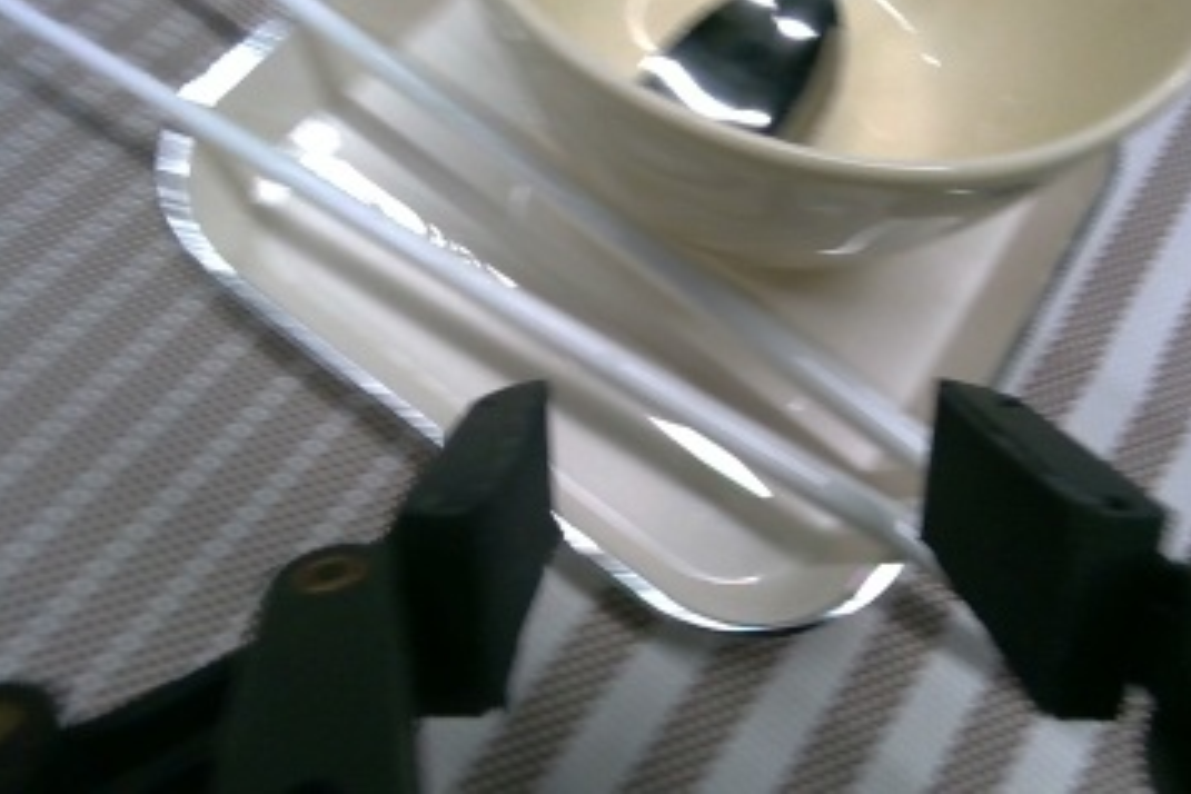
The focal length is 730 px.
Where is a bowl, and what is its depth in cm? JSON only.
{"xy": [989, 85], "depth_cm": 14.3}
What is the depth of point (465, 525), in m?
0.066
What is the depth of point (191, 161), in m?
0.131
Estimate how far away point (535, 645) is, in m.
0.129
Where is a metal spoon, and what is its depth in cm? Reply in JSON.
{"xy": [738, 68], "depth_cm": 13.2}
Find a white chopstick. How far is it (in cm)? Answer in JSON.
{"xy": [809, 365], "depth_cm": 14.7}
